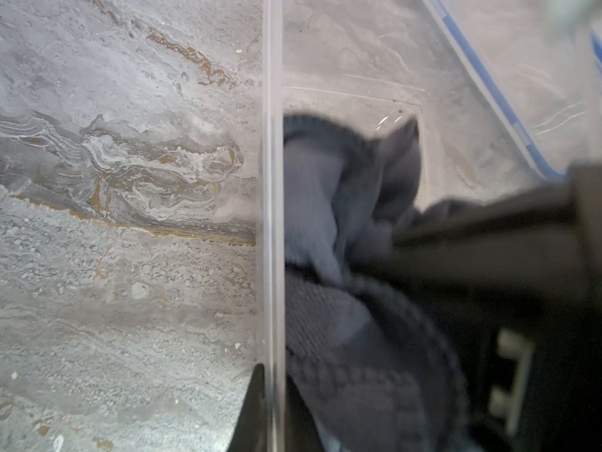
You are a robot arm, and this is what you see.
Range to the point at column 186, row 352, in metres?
Its depth is about 0.151 metres.
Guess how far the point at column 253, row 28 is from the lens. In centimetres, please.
About 20.1 centimetres.
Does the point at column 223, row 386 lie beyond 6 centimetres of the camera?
yes
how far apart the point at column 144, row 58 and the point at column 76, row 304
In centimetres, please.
I'd say 16.3 centimetres.
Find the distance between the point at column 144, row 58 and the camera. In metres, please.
The camera is 0.176 metres from the point at column 144, row 58.
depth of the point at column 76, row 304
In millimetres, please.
140 millimetres.
